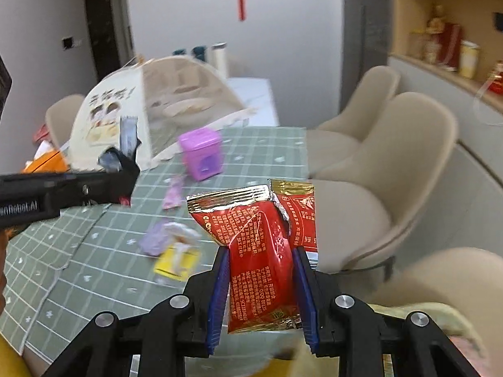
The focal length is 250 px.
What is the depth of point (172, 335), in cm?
6.3
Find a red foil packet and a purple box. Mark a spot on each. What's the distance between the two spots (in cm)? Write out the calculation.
Red foil packet: pixel (243, 219), depth ≈ 12.8 cm
Purple box: pixel (202, 144), depth ≈ 49.9 cm
Gap across the image ≈ 15.6 cm
Depth gap = 49.9 − 12.8 = 37.1 cm
Straight-line distance = √(gap across the image² + depth gap²) = √(15.6² + 37.1²) = 40.2 cm
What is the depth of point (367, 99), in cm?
116.1
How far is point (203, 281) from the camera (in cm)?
9.1
